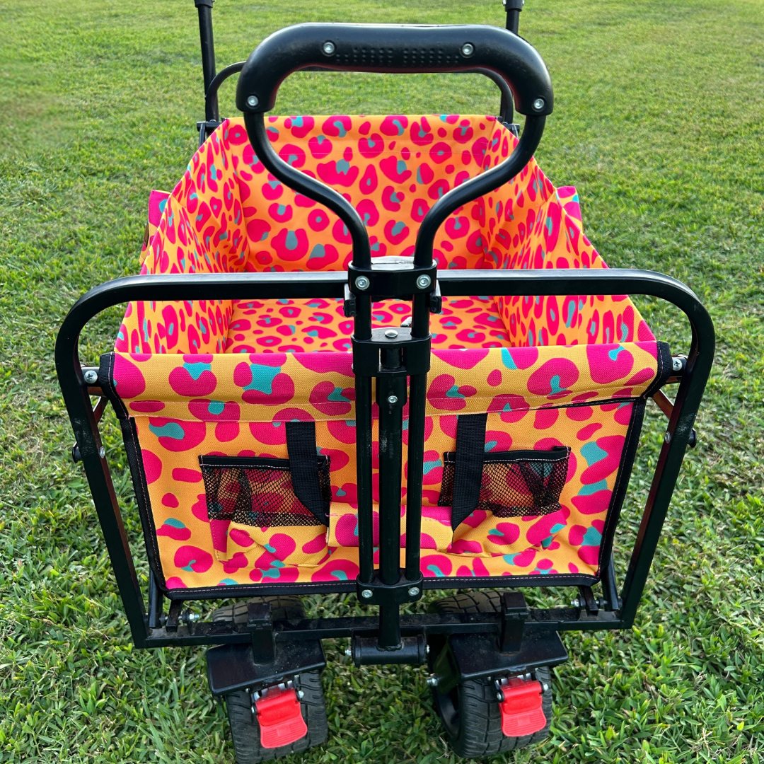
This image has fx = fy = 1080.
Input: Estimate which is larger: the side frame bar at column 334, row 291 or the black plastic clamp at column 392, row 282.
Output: the side frame bar
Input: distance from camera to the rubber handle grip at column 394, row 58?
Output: approx. 759mm
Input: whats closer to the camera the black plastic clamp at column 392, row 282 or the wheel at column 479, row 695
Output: the black plastic clamp
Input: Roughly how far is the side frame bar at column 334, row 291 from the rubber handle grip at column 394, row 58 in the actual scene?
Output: approx. 188mm
